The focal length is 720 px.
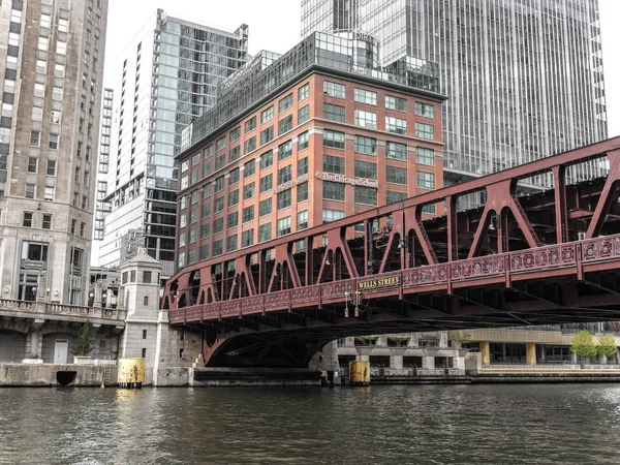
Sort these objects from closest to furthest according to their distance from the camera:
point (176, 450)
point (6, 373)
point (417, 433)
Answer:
point (176, 450) < point (417, 433) < point (6, 373)

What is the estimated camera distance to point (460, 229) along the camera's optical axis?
51.0 meters

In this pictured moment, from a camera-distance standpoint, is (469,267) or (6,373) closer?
(469,267)

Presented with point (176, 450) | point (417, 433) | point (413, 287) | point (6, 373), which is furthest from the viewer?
point (6, 373)

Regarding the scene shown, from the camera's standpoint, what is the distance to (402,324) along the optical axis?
5919 centimetres

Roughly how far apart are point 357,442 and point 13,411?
2314 cm

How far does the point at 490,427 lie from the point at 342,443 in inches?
456

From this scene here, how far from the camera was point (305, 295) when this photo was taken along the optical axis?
5466 cm

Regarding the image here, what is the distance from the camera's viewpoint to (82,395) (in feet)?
202

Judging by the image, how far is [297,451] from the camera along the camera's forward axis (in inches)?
1166

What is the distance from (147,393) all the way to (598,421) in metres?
41.0

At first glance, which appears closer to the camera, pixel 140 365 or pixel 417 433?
pixel 417 433

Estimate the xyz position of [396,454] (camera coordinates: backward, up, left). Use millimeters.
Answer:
(-29219, -8998, -3503)

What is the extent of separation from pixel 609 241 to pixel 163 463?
21535 millimetres

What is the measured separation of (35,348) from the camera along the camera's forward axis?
257 feet

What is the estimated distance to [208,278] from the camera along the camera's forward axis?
77688 mm

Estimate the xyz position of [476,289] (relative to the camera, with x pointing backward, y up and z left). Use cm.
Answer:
(-4259, -339, -988)

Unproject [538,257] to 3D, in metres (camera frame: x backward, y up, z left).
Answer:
(-35.75, -1.26, -11.37)

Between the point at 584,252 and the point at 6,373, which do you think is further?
the point at 6,373

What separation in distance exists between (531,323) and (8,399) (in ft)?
125

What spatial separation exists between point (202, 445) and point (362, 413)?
18.9m

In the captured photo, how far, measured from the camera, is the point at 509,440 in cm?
3394

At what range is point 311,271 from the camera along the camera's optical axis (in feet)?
191
